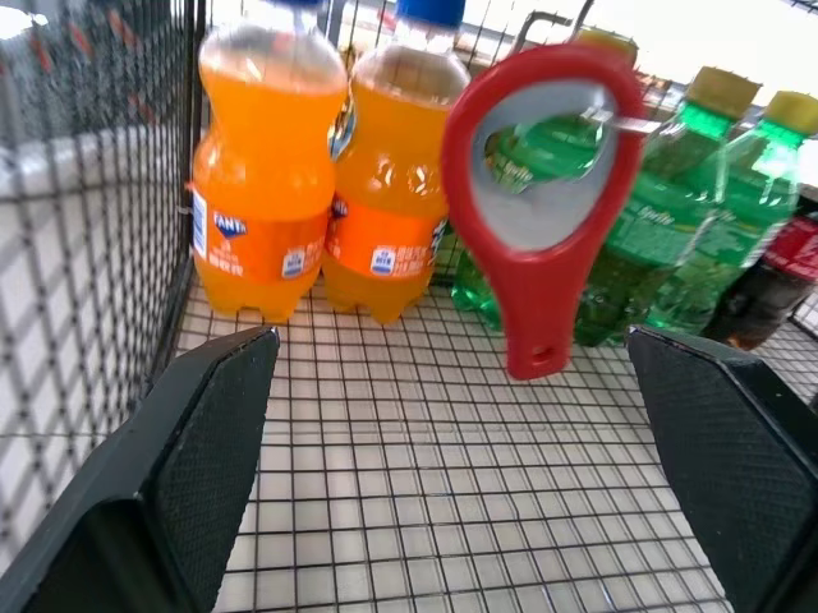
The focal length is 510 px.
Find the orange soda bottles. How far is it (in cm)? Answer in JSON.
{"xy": [318, 165], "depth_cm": 22.6}
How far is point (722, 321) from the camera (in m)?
0.360
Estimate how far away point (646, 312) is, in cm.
30.8
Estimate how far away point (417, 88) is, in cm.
22.0
